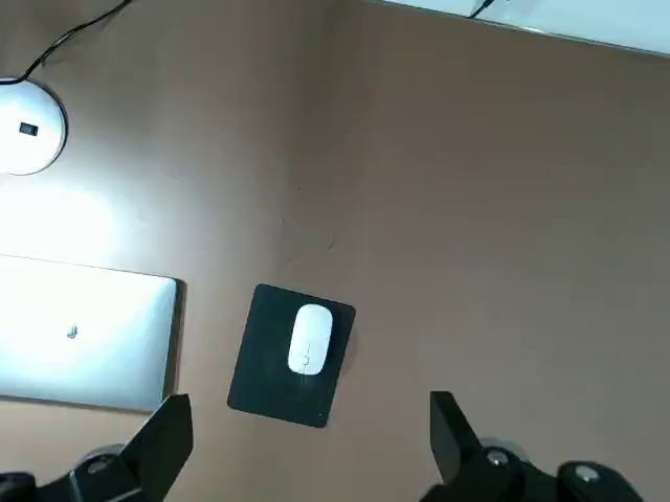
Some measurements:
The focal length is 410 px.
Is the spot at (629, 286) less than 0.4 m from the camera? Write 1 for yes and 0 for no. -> 0
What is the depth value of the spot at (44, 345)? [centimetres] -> 62.1
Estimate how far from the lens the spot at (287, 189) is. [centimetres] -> 63.1
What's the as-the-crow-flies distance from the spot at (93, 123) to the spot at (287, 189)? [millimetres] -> 308
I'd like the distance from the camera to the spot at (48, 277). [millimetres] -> 615
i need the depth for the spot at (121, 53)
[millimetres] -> 605
